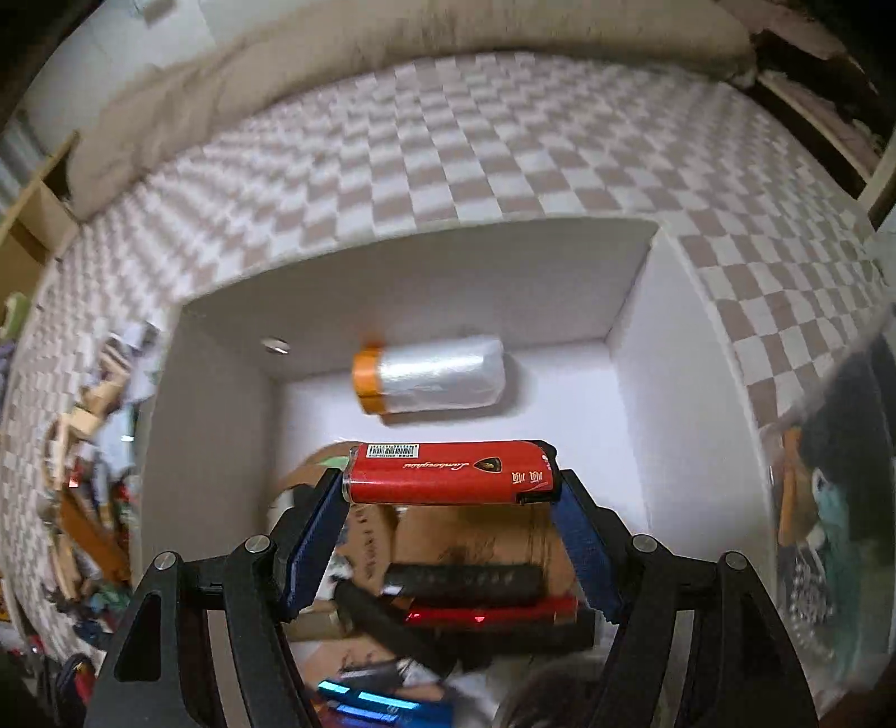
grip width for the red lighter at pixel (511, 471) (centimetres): 2
